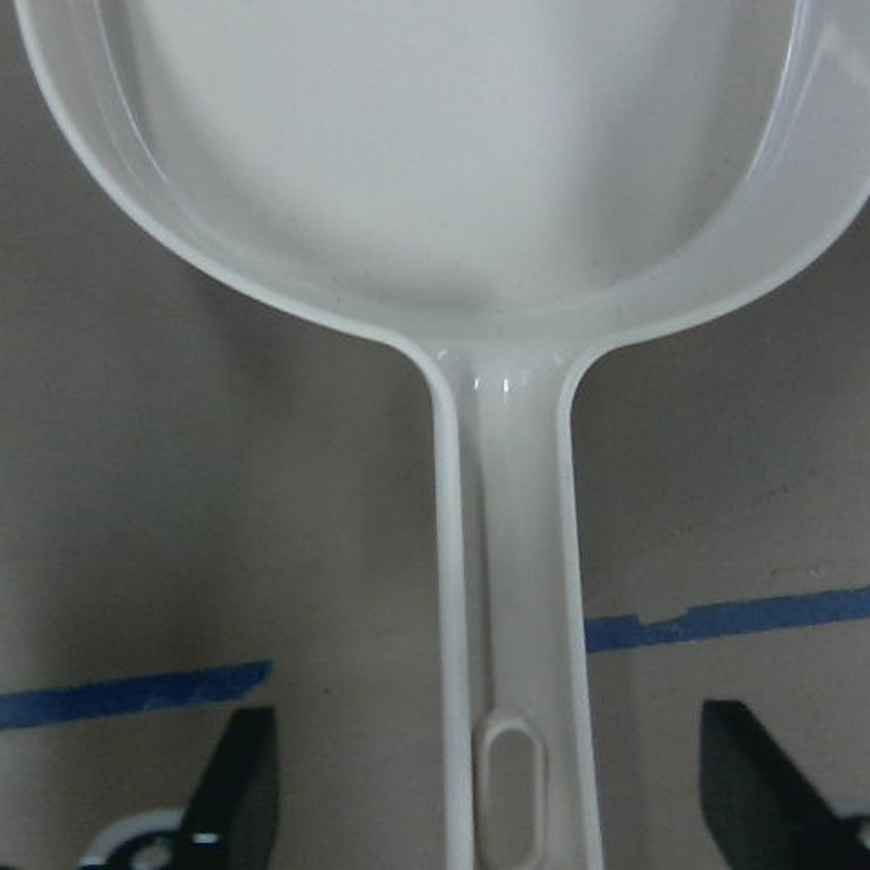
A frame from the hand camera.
the dustpan @ 470,164 separation from fingertips (mm)	159
